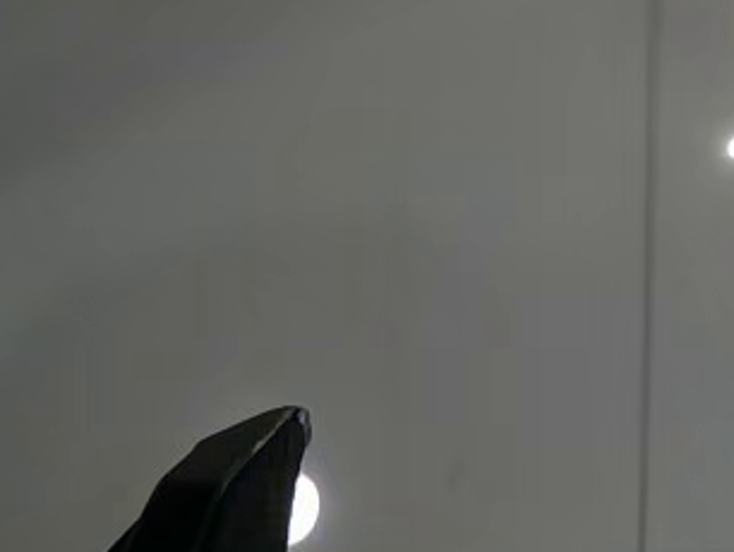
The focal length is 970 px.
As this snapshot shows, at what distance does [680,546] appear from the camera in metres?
0.799

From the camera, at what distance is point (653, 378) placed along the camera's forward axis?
0.802 meters

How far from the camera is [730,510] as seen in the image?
80.7cm

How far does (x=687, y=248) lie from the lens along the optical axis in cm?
80.3

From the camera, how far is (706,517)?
80.5cm

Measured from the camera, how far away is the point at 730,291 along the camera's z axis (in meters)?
0.811

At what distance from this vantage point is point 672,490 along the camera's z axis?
2.620 ft

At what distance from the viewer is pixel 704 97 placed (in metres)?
0.797

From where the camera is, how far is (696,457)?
31.72 inches
